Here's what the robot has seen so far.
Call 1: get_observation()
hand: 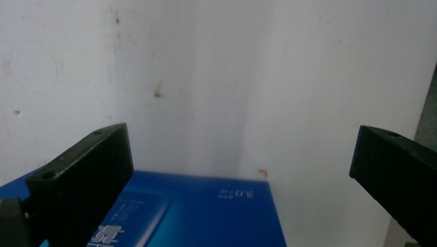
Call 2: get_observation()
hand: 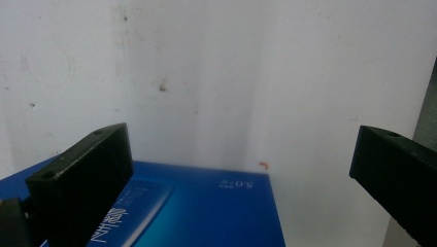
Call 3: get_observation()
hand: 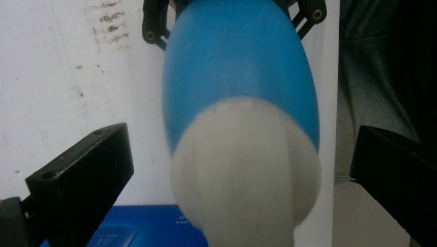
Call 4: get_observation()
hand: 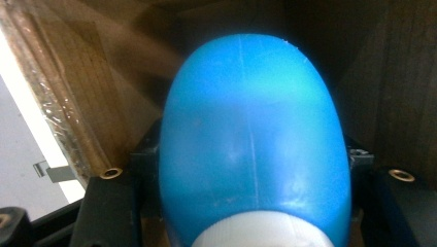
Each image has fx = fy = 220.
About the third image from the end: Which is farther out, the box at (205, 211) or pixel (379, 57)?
Pixel (379, 57).
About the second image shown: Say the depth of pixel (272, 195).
20.8 centimeters.
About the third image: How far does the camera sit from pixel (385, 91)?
32.5 centimeters.
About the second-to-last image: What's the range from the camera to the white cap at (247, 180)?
4.9 centimeters.
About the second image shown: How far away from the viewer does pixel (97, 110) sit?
24.6 centimeters.
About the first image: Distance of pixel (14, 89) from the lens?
22.9 centimeters.
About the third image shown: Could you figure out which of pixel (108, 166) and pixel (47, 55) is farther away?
Pixel (47, 55).
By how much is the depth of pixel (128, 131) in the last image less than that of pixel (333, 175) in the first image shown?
16.2 centimeters.
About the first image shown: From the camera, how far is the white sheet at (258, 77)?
21.4 centimeters.
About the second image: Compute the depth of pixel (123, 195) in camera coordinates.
19.3 centimeters.
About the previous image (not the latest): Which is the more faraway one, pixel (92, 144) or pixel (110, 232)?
Pixel (110, 232).
